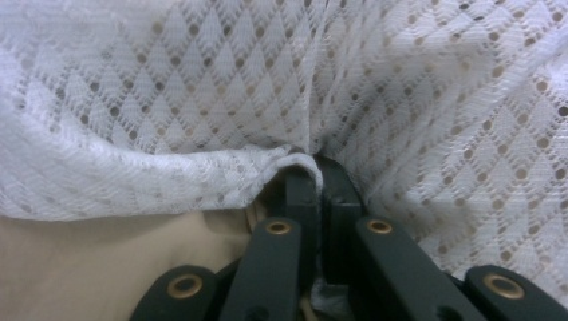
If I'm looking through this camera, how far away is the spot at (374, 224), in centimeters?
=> 7.2 cm.
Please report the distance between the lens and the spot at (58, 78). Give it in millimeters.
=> 97 mm.
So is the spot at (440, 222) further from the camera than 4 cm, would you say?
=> Yes.
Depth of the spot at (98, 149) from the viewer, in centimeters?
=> 8.5 cm.
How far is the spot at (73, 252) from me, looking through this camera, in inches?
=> 4.0 in.
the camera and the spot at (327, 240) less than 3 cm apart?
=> No.
